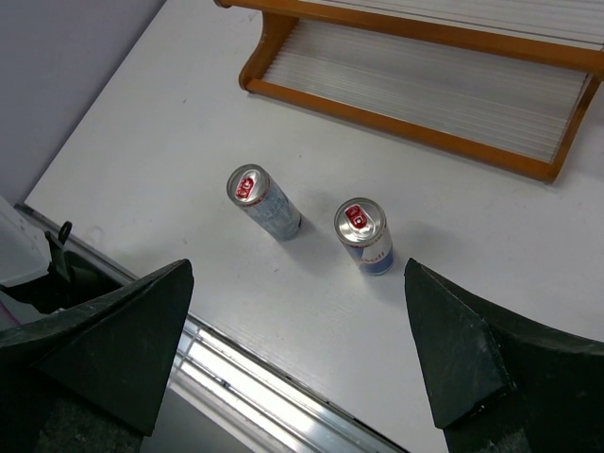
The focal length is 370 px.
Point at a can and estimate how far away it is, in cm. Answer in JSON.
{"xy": [252, 189], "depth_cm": 41.7}
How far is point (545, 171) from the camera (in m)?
0.440
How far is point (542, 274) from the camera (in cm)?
42.4
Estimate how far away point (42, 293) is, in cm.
47.1
